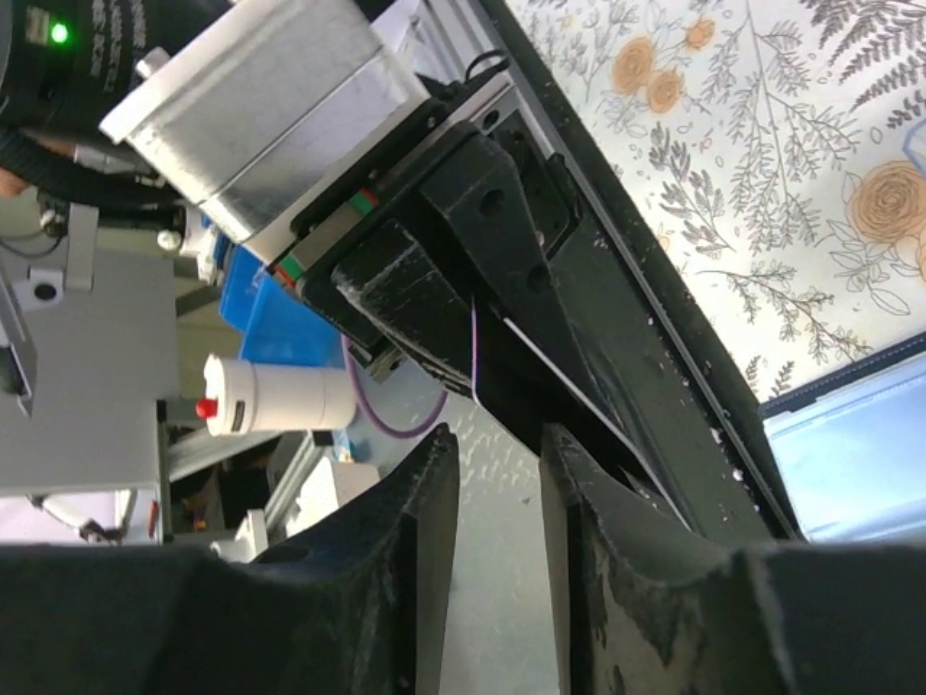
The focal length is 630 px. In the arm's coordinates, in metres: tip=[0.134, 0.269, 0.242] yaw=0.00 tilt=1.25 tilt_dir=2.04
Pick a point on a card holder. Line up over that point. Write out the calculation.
Card holder: at (903, 462)
Going straight down, the gripper lands at: (907, 431)
Error right in the image: about -0.003 m
Error up in the image: about -0.015 m
Image right, in the arm's axes = (cos(yaw), sin(yaw)) = (cos(0.00), sin(0.00)) = (1.000, 0.000)
Image up, in the arm's axes = (-sin(yaw), cos(yaw)) = (0.000, 1.000)
Move = error right * image right + error up * image up = -0.003 * (1.000, 0.000) + (-0.015) * (0.000, 1.000) = (-0.003, -0.015) m
Target = tip + move = (0.134, 0.269) + (-0.003, -0.015) = (0.131, 0.254) m
Length of the move = sqrt((-0.003)^2 + (-0.015)^2) = 0.015 m
Already lined up (within 0.02 m)? 0.015 < 0.02, so yes
